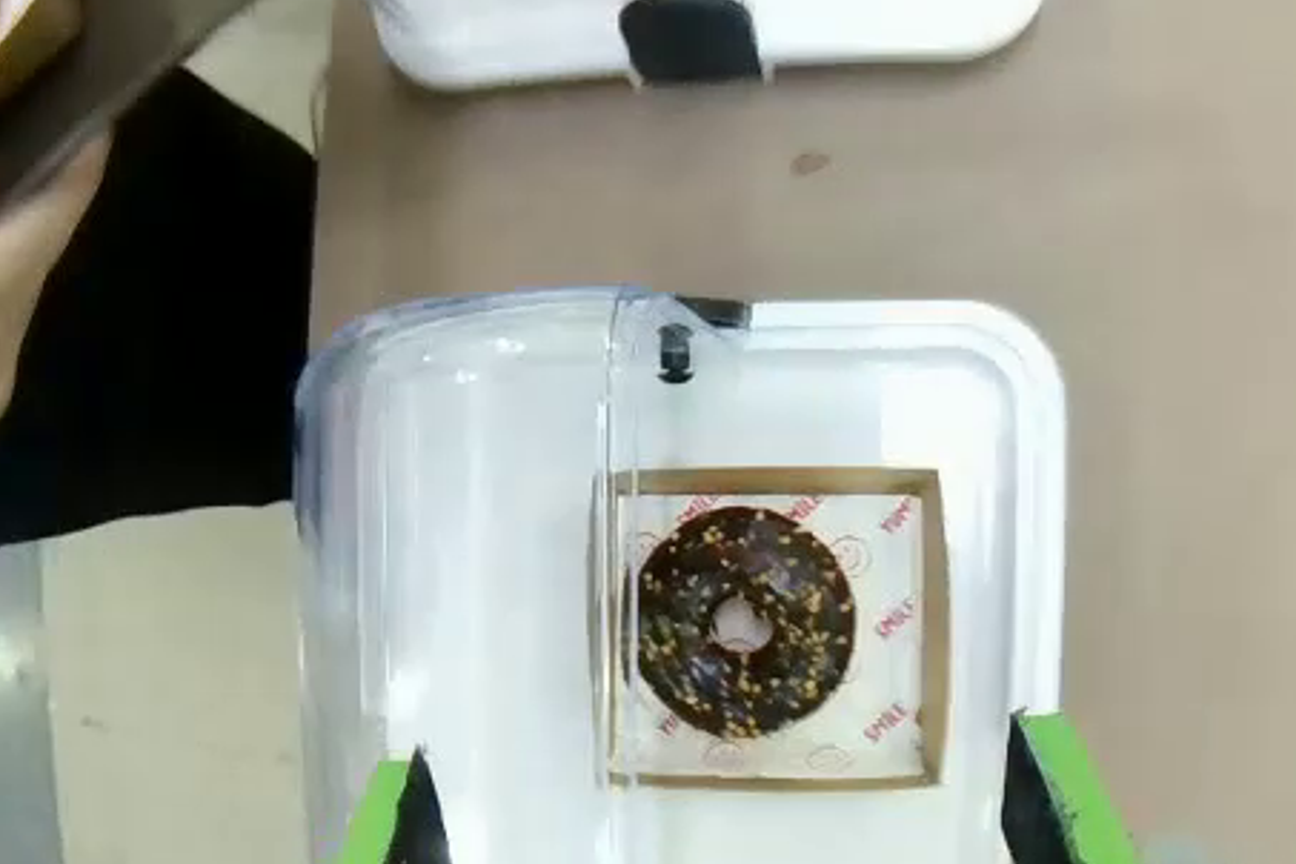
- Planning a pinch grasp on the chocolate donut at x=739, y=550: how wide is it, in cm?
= 8.7
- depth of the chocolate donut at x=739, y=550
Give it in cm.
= 41.3
